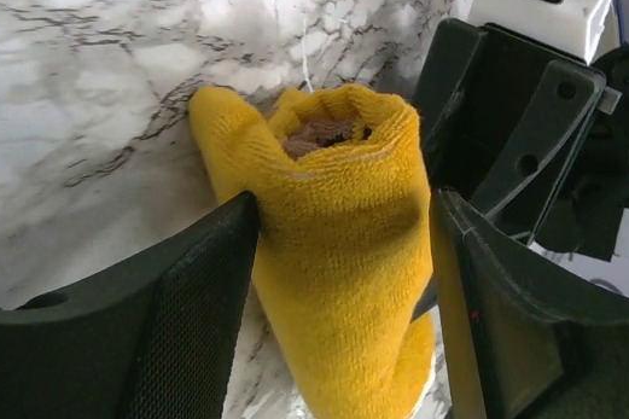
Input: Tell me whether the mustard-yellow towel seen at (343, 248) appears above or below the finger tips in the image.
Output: In the image, the mustard-yellow towel seen at (343, 248) is below the finger tips.
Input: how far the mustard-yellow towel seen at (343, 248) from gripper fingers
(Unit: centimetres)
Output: My estimate: 1.3 cm.
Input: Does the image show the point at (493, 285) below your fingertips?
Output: Yes.
